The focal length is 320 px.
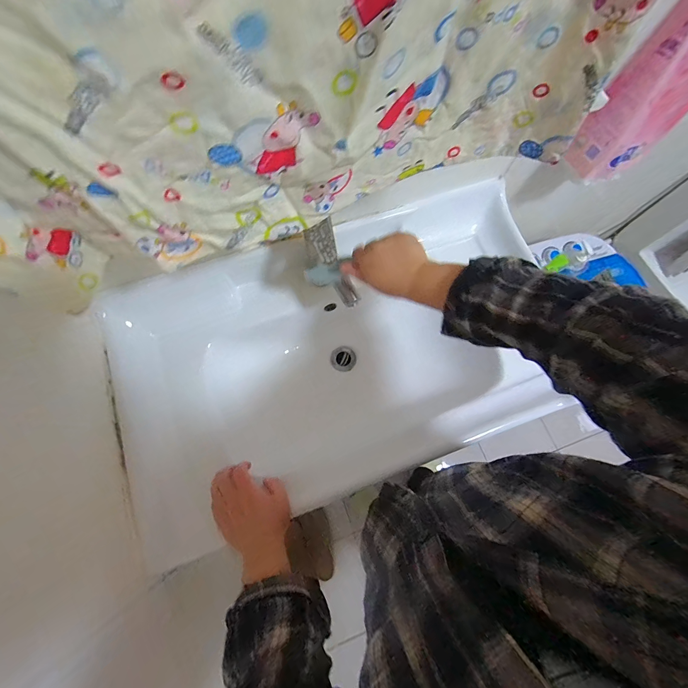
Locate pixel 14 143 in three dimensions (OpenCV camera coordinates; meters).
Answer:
(-0.205, -0.125, 0.196)

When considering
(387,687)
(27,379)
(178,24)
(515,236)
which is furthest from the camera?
(515,236)

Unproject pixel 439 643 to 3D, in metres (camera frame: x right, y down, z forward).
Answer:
(0.064, 0.200, 0.211)

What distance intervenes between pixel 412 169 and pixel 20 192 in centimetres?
35.6

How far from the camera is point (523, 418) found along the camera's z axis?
49.1cm

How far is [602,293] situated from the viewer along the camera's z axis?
29.8 centimetres

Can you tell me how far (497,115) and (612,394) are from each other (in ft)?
0.95

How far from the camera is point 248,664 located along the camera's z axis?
0.30 m

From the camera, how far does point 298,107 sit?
0.24 metres

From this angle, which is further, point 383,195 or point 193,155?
point 383,195

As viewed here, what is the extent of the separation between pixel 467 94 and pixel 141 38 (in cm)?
26.9

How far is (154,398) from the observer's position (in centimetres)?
53.5

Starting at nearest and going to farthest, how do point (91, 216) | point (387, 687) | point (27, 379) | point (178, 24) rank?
point (178, 24) → point (387, 687) → point (91, 216) → point (27, 379)

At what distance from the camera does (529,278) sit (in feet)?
1.14

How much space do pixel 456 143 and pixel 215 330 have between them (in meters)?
0.49

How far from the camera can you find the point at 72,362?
0.47 m

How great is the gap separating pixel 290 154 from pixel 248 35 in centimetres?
8.2

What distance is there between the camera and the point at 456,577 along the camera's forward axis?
245mm

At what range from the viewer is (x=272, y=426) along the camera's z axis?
0.62 meters

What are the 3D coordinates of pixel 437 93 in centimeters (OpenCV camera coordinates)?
(8.6, -23.0, 29.1)

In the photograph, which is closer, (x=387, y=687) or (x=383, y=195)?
(x=387, y=687)

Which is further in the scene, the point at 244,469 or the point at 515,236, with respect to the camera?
the point at 515,236

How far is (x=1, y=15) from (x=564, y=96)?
0.40 metres
